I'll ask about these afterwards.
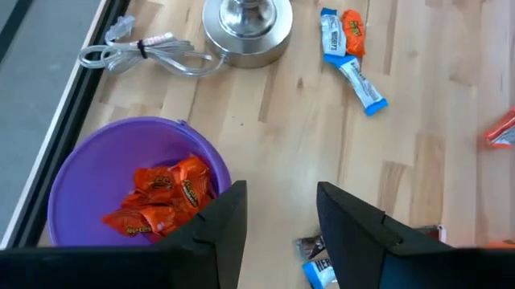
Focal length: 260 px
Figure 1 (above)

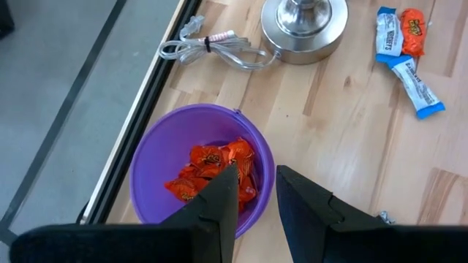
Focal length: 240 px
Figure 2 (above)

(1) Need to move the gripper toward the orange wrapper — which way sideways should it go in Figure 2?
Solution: Right.
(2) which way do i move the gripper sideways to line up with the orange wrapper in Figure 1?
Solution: Right.
